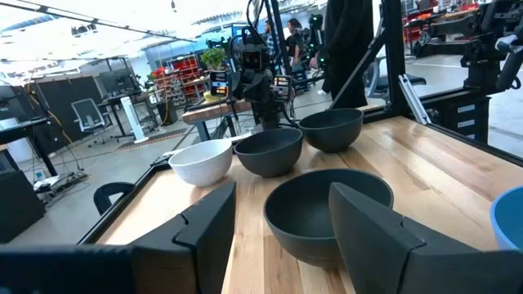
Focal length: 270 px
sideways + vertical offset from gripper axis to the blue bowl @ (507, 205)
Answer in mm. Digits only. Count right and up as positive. [224, -81]
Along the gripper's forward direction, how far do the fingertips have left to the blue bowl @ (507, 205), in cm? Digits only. 12.2
